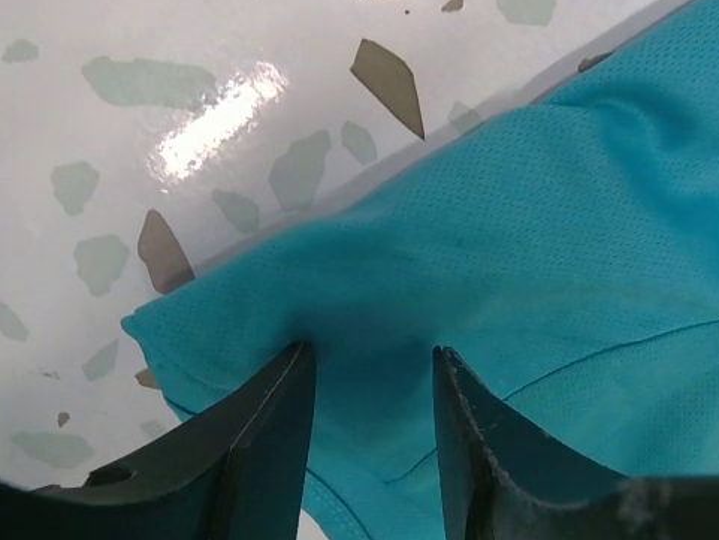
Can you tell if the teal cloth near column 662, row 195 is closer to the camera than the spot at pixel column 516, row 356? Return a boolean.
true
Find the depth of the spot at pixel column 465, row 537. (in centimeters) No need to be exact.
around 8 cm
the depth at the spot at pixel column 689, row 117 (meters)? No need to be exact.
around 0.13 m
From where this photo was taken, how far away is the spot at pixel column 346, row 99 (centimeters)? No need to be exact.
around 14 cm
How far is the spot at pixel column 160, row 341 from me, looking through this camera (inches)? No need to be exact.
around 6 in
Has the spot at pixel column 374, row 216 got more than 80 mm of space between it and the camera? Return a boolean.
true
